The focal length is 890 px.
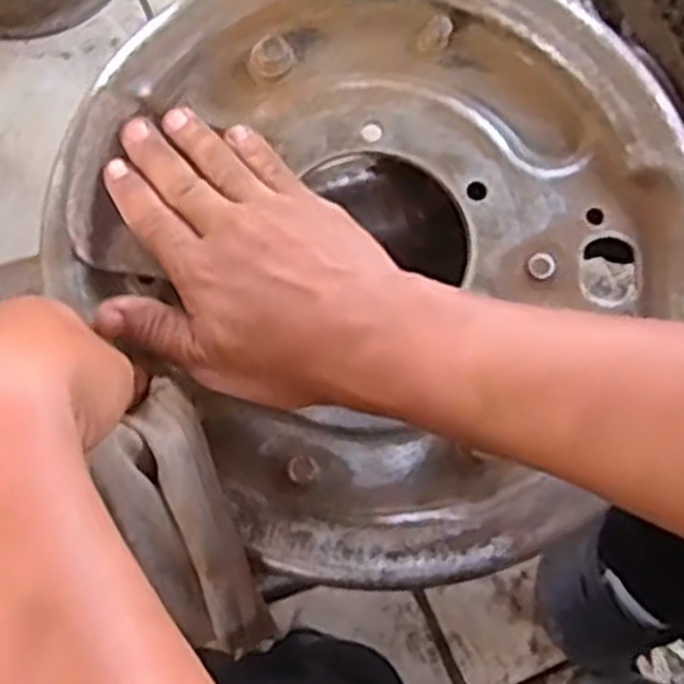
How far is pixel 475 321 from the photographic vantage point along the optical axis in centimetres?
33.1

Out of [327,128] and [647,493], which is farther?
[327,128]

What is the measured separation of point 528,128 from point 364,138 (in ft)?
0.260

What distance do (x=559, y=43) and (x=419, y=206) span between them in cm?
9.9

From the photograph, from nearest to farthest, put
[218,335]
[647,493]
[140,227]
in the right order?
1. [647,493]
2. [218,335]
3. [140,227]

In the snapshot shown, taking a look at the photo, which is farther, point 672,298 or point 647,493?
point 672,298

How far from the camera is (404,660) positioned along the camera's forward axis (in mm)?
734

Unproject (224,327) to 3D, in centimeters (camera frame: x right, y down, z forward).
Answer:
(-4.8, -0.6, 35.7)

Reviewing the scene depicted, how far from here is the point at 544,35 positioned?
0.439 meters

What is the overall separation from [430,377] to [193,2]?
228 mm

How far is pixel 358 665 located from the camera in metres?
0.610

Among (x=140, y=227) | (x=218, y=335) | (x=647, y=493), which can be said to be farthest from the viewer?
(x=140, y=227)

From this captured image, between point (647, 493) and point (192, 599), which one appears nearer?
point (647, 493)

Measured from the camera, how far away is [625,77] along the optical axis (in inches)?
17.19

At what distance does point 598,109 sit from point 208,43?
188 millimetres

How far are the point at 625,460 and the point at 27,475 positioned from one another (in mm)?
191

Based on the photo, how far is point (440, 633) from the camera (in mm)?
739

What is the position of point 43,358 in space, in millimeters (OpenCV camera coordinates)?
(-96, 5, 277)

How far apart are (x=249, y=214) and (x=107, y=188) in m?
0.080

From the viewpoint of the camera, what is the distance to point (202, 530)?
0.371 meters

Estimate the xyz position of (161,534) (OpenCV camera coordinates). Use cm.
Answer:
(-7.5, 7.9, 36.4)

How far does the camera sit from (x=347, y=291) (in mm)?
347

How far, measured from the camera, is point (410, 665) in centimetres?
73.5
